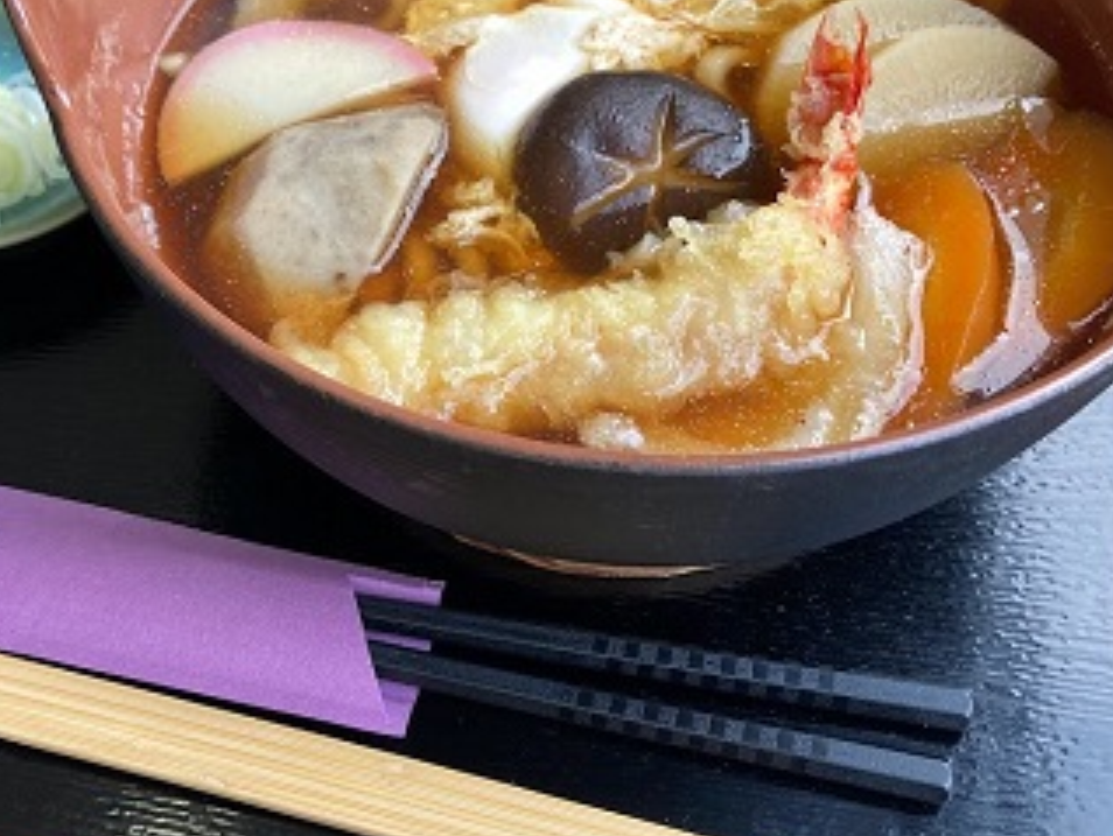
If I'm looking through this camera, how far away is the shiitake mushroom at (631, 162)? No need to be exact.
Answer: Roughly 458 millimeters.
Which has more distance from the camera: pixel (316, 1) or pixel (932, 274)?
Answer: pixel (316, 1)
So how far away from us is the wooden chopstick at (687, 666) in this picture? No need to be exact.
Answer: It's roughly 423 millimeters from the lens.
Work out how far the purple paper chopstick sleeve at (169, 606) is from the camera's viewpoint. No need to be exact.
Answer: Around 439 millimeters.
